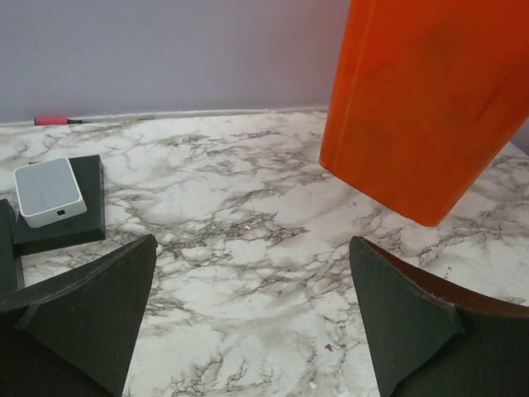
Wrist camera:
[request] Please estimate the fingertips' distance from the small pale box at [48, 192].
A: 16 inches
B: 31 inches
[reply] A
[request] Give the lateral move that would center the gripper on the black block at [87, 219].
A: left by 9 inches
B: right by 9 inches
[reply] A
[request] How far away along the pointing direction is the black block at [87, 219] from the gripper fingertips? A rough figure will do.
[reply] 7 inches
